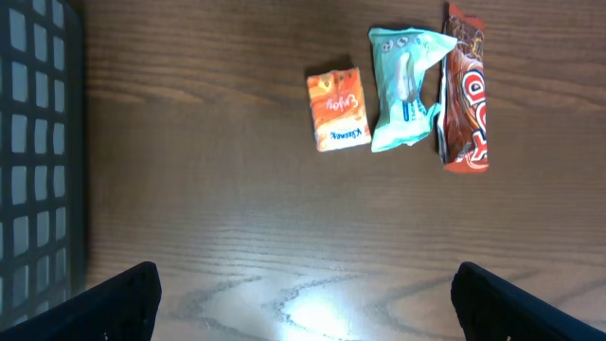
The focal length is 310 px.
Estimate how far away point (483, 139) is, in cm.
28.3
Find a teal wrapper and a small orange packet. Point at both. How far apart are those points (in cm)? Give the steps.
Teal wrapper: at (409, 48), depth ≈ 28.4 cm
Small orange packet: at (333, 86), depth ≈ 29.5 cm
Difference in the image plane ≈ 7.7 cm
Depth difference = 29.5 - 28.4 = 1.1 cm
Distance = √(difference in the image plane² + depth difference²) = √(7.7² + 1.1²) = 7.8 cm
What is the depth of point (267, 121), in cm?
32.2
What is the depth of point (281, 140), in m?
0.323
